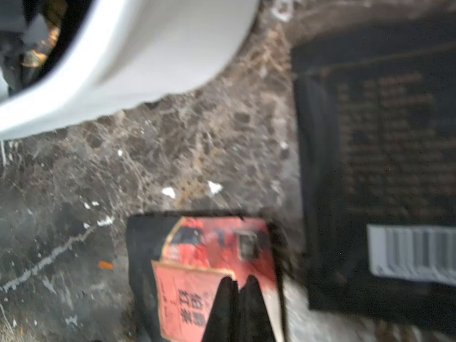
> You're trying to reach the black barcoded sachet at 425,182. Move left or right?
right
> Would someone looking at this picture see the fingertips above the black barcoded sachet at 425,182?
no
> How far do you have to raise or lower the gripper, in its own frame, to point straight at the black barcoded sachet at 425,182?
4.4 centimeters up
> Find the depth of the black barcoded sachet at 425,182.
7.4 centimeters
